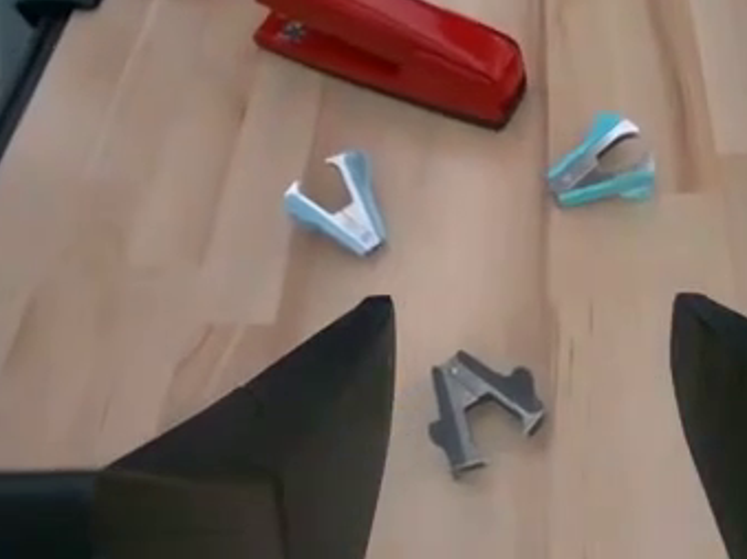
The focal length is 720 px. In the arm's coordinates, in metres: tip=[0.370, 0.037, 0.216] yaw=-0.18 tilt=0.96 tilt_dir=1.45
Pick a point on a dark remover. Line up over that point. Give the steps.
Dark remover: at (483, 408)
Where the gripper would land: (543, 551)
Error right in the image ≈ -0.024 m
Error up in the image ≈ 0.062 m
Image right, in the arm's axes = (cos(yaw), sin(yaw)) = (cos(-0.18), sin(-0.18)) = (0.984, -0.179)
Image up, in the arm's axes = (-sin(yaw), cos(yaw)) = (0.179, 0.984)
Move = error right × image right + error up × image up = -0.024 × (0.984, -0.179) + 0.062 × (0.179, 0.984) = (-0.013, 0.065) m
New position = tip + move = (0.370, 0.037) + (-0.013, 0.065) = (0.357, 0.102) m
Distance to move = √((-0.013)² + 0.065²) = 0.066 m
Already lined up (within 0.02 m)? 0.066 ≥ 0.02, so no
